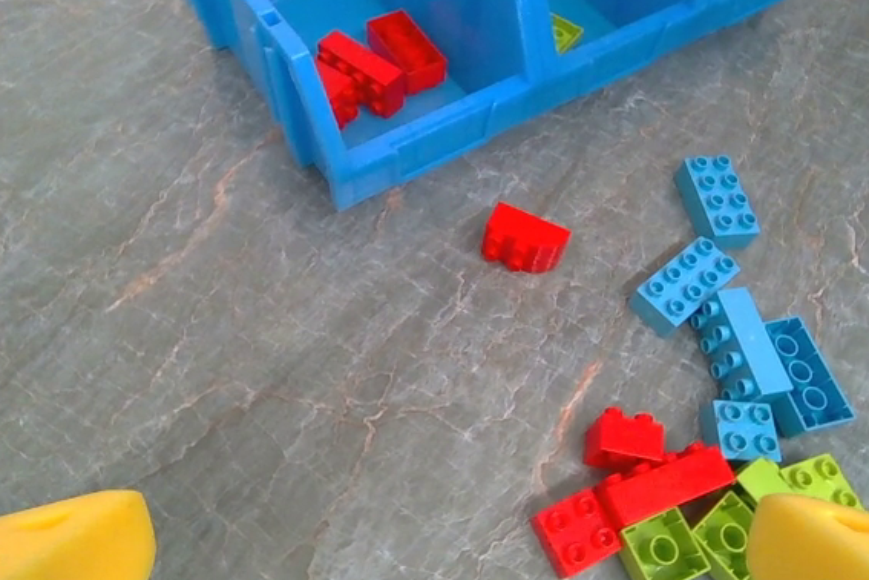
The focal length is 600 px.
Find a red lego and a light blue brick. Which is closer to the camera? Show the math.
Red lego: at (573, 530), depth ~ 28.8 cm
Light blue brick: at (672, 295), depth ~ 35.5 cm
Depths: 28.8 < 35.5
Closer to the camera: red lego
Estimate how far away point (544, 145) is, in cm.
43.2
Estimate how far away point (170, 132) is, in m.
0.416
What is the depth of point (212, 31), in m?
0.439
